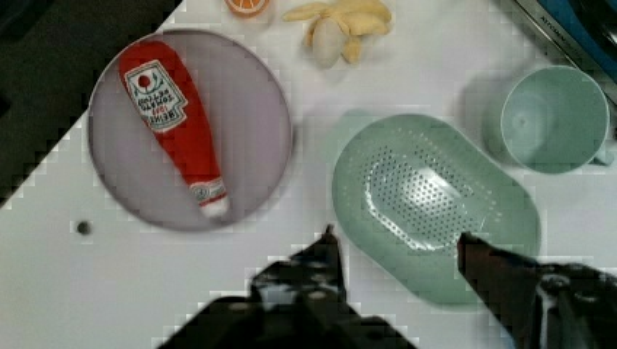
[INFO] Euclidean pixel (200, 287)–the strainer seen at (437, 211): 31 centimetres
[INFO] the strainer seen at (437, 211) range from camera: 54 centimetres
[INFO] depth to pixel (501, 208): 52 centimetres
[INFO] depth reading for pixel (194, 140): 50 centimetres
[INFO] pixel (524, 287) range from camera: 13 centimetres
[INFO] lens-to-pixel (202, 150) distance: 51 centimetres
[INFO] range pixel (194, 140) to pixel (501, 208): 36 centimetres
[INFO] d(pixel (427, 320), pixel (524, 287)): 48 centimetres
